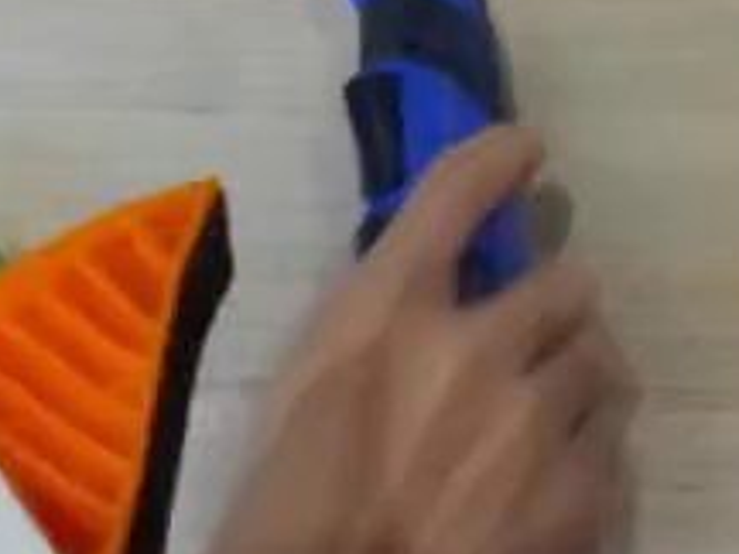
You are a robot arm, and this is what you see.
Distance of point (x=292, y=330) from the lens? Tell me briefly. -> Looking through the camera, point (x=292, y=330) is about 41.3 centimetres away.
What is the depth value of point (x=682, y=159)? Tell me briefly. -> The camera sees point (x=682, y=159) at a depth of 40.8 centimetres.
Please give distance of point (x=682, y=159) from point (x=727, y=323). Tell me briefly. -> The segment joining point (x=682, y=159) and point (x=727, y=323) has a length of 5.9 centimetres.
